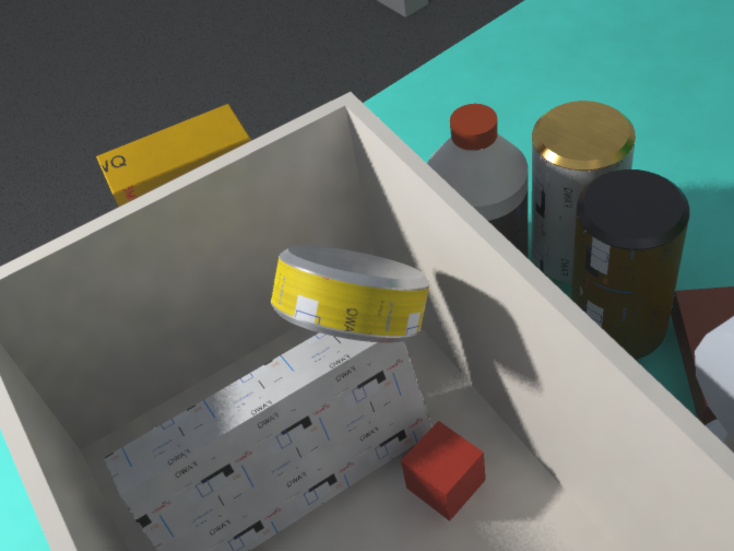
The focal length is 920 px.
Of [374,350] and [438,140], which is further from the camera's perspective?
[438,140]

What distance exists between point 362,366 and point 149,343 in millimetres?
153

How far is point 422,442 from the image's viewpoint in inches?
21.87

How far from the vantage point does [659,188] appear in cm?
54.9

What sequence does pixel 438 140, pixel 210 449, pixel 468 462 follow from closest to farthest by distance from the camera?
pixel 210 449 < pixel 468 462 < pixel 438 140

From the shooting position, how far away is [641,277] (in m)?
0.55

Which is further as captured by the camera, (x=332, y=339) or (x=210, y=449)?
(x=332, y=339)

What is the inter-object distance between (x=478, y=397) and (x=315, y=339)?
0.424ft

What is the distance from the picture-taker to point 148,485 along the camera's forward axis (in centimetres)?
49.7

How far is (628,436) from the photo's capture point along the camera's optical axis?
44.2cm

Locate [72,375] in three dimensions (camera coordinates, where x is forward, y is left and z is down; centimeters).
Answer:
(58.0, 18.4, 6.2)

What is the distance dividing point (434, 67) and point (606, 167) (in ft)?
1.03

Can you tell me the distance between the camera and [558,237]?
0.63 m

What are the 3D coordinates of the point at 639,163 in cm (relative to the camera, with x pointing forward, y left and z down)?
(73.4, -22.0, -9.0)

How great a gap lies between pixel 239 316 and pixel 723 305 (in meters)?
0.33

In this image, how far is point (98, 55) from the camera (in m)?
2.18

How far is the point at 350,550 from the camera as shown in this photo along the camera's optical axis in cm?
55.5
